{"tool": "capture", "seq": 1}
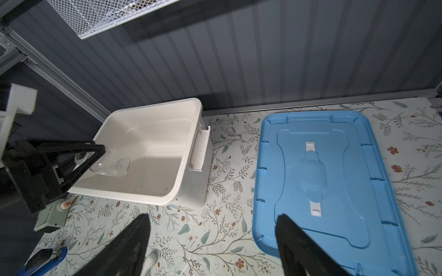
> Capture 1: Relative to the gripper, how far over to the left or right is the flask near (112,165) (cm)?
Best guess: 19.0 centimetres to the left.
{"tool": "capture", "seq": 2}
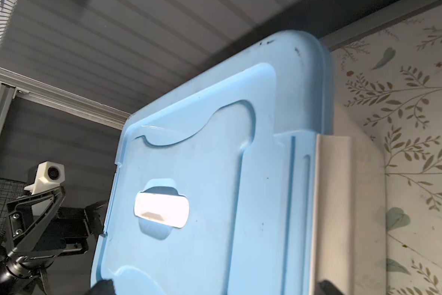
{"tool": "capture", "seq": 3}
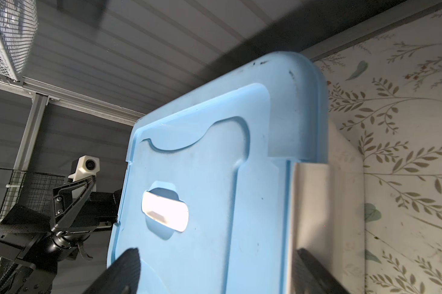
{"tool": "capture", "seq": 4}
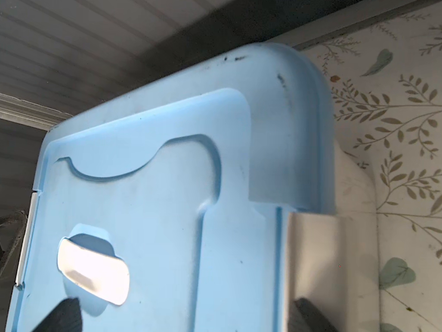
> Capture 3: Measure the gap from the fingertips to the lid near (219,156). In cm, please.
I'd put it at 7.6 centimetres.
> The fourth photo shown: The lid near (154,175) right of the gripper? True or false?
False
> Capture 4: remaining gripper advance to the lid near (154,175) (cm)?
The lid near (154,175): 8.6 centimetres.
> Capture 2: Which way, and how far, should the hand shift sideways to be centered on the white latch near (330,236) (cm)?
5.5 centimetres to the right.
